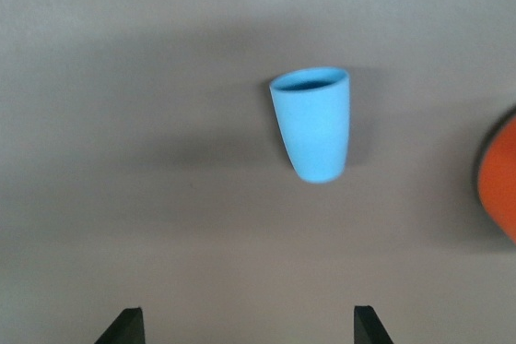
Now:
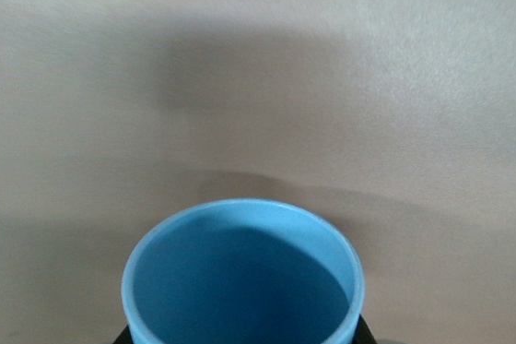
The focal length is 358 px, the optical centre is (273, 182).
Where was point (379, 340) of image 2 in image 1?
[388, 130]
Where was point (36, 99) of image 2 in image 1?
[192, 45]
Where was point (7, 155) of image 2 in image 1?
[181, 80]
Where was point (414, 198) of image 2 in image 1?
[386, 44]
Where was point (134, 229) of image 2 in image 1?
[250, 102]
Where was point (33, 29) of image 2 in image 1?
[187, 10]
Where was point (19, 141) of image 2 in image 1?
[186, 70]
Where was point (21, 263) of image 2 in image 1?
[194, 140]
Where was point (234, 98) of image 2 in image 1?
[288, 17]
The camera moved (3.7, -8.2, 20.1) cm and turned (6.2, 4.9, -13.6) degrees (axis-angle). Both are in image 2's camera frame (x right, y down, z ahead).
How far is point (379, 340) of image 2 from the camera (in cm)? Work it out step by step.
Same point in image 1: (388, 130)
Lens distortion: small
Corrected for the turn = (388, 130) rotated by (-6.2, -4.9, 13.6) degrees = (359, 194)
Shift in y = 194 - 340 = -146 px
Pixels from centre = 194 - 182 = 12 px
Depth = (focal length · move down - pixels from centre · move ahead) / shift = (358 · (-8.2) - 12 · 20.1) / (-146) = (-2935.6 - 241.2) / (-146) = -3176.8 / (-146) = 21.8 cm
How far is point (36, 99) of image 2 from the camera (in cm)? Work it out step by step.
Same point in image 1: (192, 45)
Lens distortion: small
Corrected for the turn = (192, 45) rotated by (-6.2, -4.9, 13.6) degrees = (193, 67)
Shift in x = 193 - 36 = 157 px
Pixels from centre = 193 - 273 = -80 px
Depth = (focal length · move right - pixels from centre · move ahead) / shift = (358 · 3.7 - (-80) · 20.1) / 157 = (1324.6 - (-1608)) / 157 = 2932.6 / 157 = 18.7 cm
